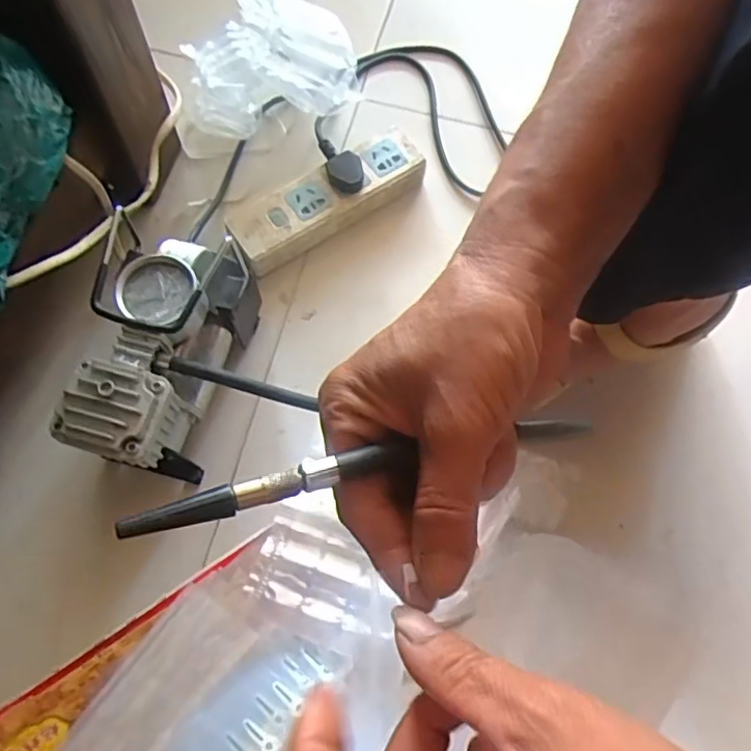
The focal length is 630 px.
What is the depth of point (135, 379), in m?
0.428
